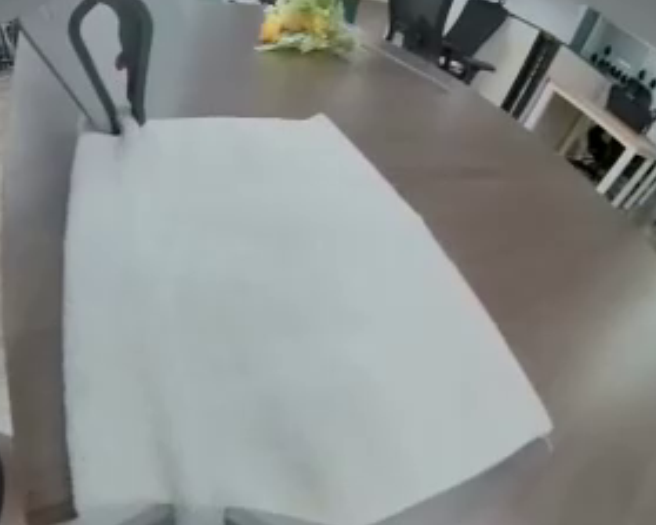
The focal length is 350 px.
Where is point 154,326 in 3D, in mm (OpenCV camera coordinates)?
(-72, 26, 135)

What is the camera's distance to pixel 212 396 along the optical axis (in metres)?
0.124

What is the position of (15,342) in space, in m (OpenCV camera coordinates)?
(-0.128, 0.029, 0.106)

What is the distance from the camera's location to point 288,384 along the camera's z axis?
5.52 inches

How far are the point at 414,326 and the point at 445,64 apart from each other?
2420 mm

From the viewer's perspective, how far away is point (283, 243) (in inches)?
7.91

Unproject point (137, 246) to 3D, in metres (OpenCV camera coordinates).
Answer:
(-0.094, -0.011, 0.162)

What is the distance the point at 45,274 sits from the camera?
134mm

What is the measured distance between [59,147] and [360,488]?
28.3 centimetres

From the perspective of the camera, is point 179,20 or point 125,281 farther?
point 179,20

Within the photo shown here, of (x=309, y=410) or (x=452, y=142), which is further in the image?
(x=452, y=142)

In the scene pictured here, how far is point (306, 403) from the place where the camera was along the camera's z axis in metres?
0.138

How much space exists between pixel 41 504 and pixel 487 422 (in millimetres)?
198

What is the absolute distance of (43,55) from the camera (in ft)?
0.530

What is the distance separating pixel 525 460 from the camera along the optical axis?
0.161 metres

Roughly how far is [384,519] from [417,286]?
0.131 meters

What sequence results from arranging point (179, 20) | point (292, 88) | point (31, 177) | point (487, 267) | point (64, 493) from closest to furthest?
1. point (64, 493)
2. point (31, 177)
3. point (487, 267)
4. point (292, 88)
5. point (179, 20)

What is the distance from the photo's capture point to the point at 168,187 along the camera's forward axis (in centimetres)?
20.4

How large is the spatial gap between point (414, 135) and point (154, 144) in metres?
0.274

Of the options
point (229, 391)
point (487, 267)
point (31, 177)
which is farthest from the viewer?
point (487, 267)

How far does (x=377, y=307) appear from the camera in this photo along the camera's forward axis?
0.629 ft

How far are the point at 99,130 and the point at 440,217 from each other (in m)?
0.259

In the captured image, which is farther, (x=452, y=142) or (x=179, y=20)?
(x=179, y=20)
